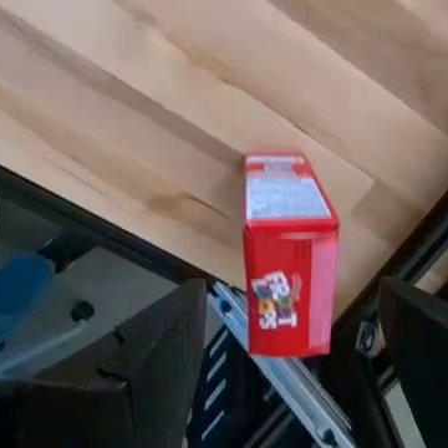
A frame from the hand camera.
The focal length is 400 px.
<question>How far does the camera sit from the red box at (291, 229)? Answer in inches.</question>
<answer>6.9 in</answer>
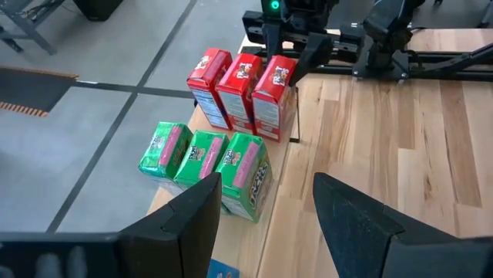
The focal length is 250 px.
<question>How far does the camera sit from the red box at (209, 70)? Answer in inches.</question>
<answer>14.4 in</answer>
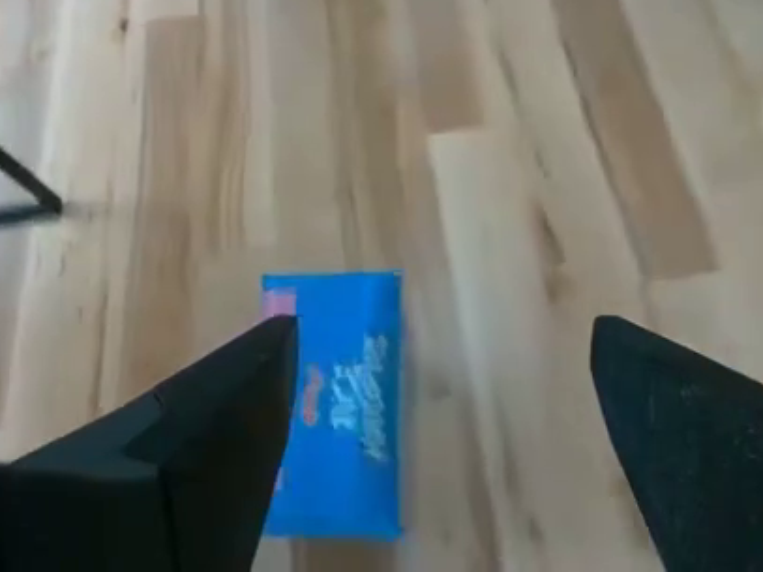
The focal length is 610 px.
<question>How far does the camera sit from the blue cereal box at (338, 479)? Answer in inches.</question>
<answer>6.0 in</answer>
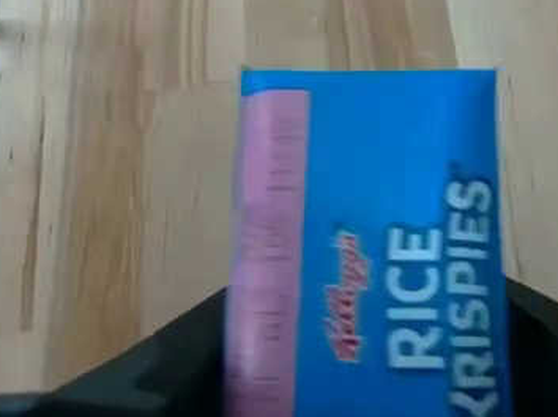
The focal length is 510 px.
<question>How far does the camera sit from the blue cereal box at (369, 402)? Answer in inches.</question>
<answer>2.6 in</answer>
